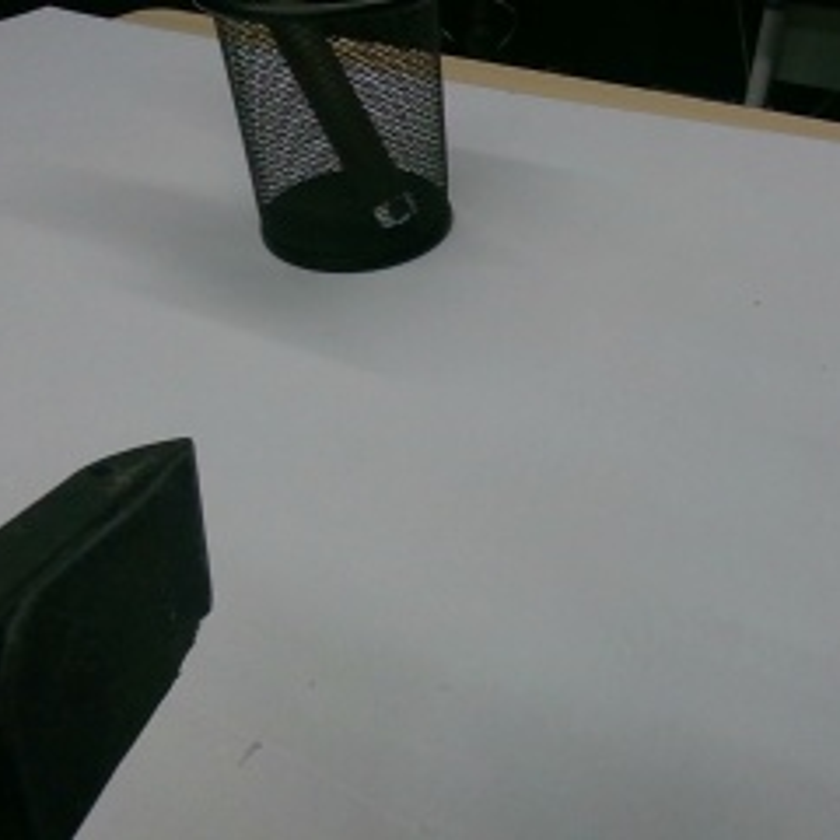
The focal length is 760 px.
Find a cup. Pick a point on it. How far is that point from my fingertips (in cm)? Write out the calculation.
Where the fingertips would meet: pixel (559, 463), depth ≈ 11.2 cm
Cup: pixel (334, 134), depth ≈ 26.8 cm
Forward = object depth - fingertip depth = 26.8 - 11.2 = 15.6 cm
Right of the fingertips ≈ -6.7 cm
Down from the fingertips ≈ -10.7 cm
Straight-line distance = √(forward² + right² + down²) = √(15.6² + (-6.7)² + (-10.7)²) = 20.1 cm
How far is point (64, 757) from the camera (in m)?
0.061
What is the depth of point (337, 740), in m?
0.166
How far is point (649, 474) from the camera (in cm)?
22.3
